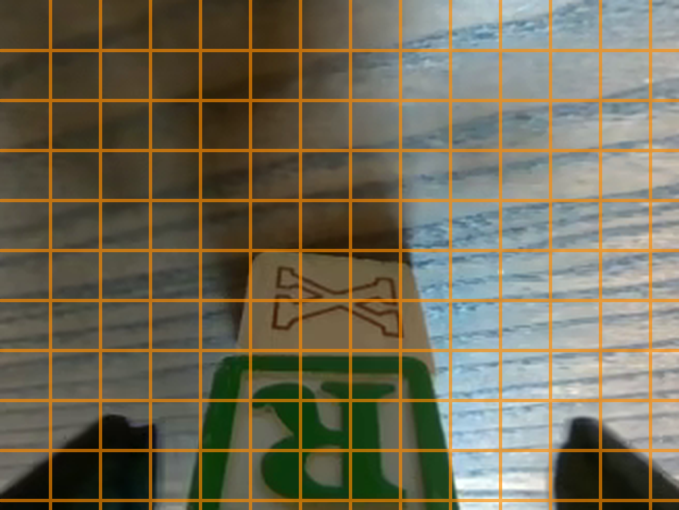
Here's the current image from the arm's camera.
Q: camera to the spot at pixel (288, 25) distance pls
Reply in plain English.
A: From the viewpoint of this photo, the spot at pixel (288, 25) is 0.102 m away.
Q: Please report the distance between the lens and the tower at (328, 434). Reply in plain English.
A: Along the camera's viewing axis, the tower at (328, 434) is 0.085 m out.
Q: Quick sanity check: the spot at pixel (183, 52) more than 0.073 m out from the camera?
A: yes
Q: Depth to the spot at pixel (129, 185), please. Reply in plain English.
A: In this image, the depth of the spot at pixel (129, 185) is roughly 0.115 m.
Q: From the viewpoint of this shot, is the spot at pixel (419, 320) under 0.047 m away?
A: no
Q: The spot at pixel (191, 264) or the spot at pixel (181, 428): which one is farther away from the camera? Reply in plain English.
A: Comparing how far the spot at pixel (191, 264) and the spot at pixel (181, 428) are from the camera, the farther is the spot at pixel (181, 428).
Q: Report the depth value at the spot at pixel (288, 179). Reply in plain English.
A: Looking through the camera, the spot at pixel (288, 179) is about 0.115 m away.
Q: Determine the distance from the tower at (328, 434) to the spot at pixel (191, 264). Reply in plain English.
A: The actual distance between the tower at (328, 434) and the spot at pixel (191, 264) is close to 0.051 m.
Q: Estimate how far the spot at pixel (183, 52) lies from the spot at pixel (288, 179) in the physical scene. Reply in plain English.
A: As the crow flies, the spot at pixel (288, 179) to the spot at pixel (183, 52) is 0.027 m.
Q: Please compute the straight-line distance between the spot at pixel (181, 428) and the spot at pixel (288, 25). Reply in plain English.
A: The spot at pixel (181, 428) and the spot at pixel (288, 25) are 0.087 m apart.
